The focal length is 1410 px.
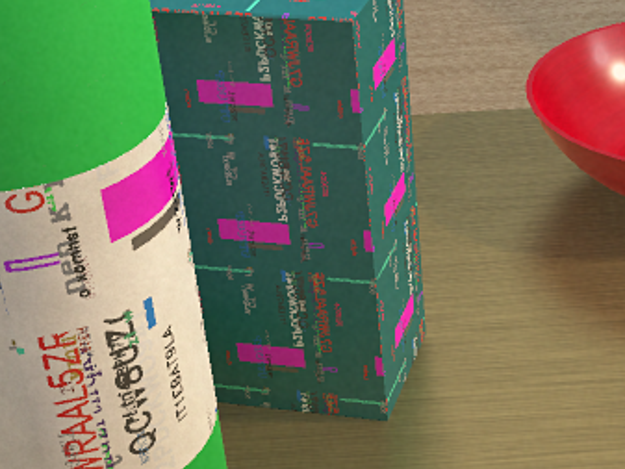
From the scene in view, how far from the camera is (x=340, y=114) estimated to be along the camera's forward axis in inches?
18.64

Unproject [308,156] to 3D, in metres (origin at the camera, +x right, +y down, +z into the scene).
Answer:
(-0.001, -0.027, 0.486)

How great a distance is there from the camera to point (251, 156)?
0.494 meters

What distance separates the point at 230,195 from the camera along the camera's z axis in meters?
0.505

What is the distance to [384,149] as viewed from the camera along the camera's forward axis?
0.502 meters

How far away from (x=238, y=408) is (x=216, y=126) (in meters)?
0.122

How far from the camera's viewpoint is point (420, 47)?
268.2 centimetres

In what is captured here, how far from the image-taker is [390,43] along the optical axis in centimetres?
49.8

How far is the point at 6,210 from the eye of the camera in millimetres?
397

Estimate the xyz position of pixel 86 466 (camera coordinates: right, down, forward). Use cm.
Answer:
(-6.9, 7.1, 44.4)

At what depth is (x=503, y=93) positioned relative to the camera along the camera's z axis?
2474 millimetres
